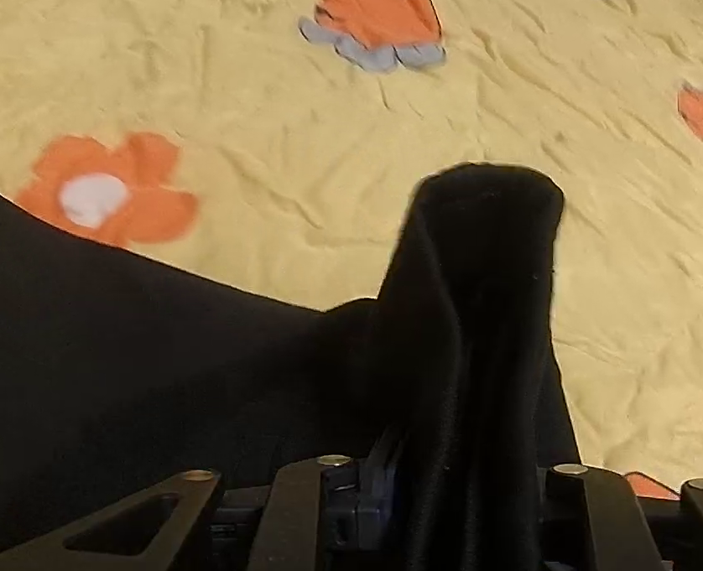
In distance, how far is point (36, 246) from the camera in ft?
0.71

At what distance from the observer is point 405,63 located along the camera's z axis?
0.39 metres

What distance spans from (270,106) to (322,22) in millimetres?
115

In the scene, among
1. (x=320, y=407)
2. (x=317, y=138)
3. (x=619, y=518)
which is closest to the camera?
(x=619, y=518)

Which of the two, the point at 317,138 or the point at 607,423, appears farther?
the point at 317,138

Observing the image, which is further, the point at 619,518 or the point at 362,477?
the point at 362,477

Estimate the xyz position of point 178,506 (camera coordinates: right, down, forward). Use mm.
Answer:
(-27, 32, 88)

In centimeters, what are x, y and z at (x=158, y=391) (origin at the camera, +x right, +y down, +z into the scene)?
(-6.2, 3.3, 19.1)

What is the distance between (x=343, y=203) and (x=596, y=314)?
0.422 ft

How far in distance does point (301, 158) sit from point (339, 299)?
0.09 m

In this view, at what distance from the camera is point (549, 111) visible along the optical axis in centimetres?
37.9

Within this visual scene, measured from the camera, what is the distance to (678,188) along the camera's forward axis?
348 millimetres

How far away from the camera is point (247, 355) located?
0.665 feet

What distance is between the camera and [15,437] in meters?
0.18

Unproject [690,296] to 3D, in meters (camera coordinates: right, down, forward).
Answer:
(0.173, 0.005, 0.289)

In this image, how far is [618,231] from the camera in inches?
12.27

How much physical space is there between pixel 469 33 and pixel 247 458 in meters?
0.38

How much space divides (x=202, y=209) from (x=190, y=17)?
7.61 inches

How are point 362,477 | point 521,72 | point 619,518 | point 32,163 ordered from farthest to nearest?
1. point 521,72
2. point 32,163
3. point 362,477
4. point 619,518

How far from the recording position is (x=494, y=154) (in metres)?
0.34

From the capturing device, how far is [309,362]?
202 millimetres

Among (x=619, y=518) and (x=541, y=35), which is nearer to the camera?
(x=619, y=518)

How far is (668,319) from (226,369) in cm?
20.8
